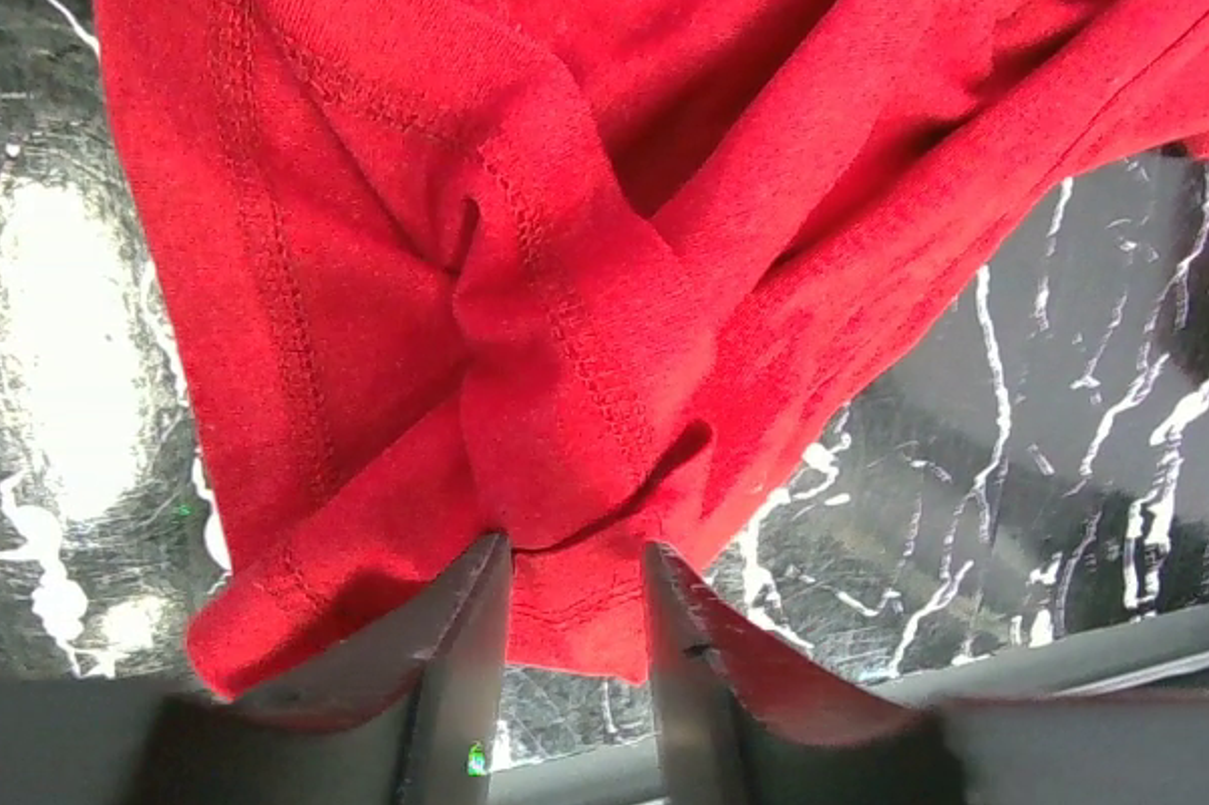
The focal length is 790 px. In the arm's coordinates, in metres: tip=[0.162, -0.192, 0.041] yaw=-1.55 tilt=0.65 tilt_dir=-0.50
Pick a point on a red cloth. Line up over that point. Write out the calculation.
Red cloth: pixel (534, 254)
Spot straight below the gripper: (574, 563)
Gap right in the picture ≈ -0.007 m
Gap up in the picture ≈ 0.057 m
Picture right, in the arm's axes = (cos(yaw), sin(yaw)) = (cos(-1.55), sin(-1.55)) = (0.021, -1.000)
Picture up, in the arm's axes = (-sin(yaw), cos(yaw)) = (1.000, 0.021)
Move = gap right × picture right + gap up × picture up = -0.007 × (0.021, -1.000) + 0.057 × (1.000, 0.021) = (0.057, 0.008) m
Target = tip + move = (0.162, -0.192) + (0.057, 0.008) = (0.219, -0.184) m
Distance to move = √(0.057² + 0.008²) = 0.058 m
Lined up before moving (within 0.02 m)? 0.058 ≥ 0.02, so no
